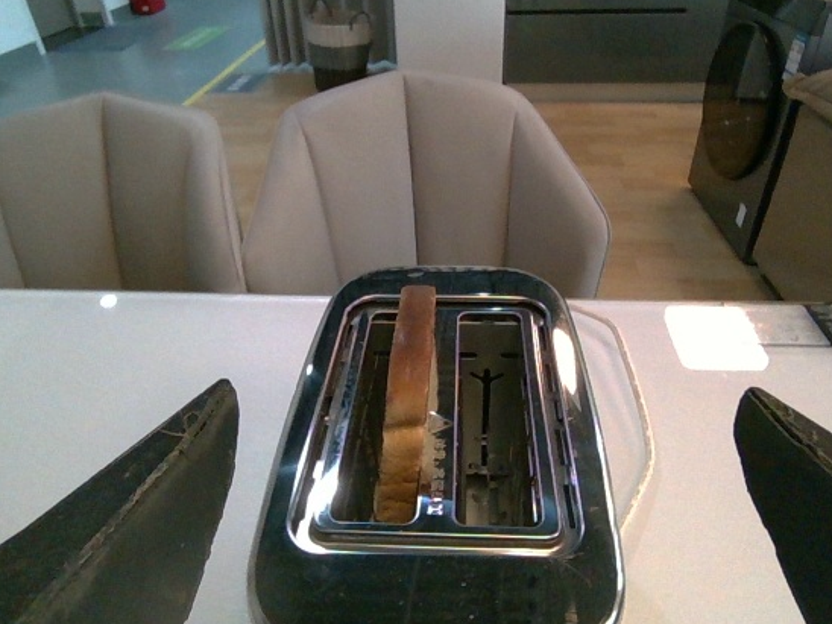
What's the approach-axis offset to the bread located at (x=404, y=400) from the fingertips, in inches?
Approx. 5.3 in.
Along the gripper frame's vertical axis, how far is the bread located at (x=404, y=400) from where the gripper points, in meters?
The gripper should go 0.120 m down.
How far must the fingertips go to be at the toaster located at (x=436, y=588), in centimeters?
Around 15.8 cm to the toaster located at (x=436, y=588).
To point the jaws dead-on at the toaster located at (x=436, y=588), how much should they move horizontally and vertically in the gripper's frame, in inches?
It's 0.3 in left and 5.7 in down.
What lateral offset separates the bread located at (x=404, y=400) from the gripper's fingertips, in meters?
My estimate is 0.023 m left.
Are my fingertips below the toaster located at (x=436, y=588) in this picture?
No.
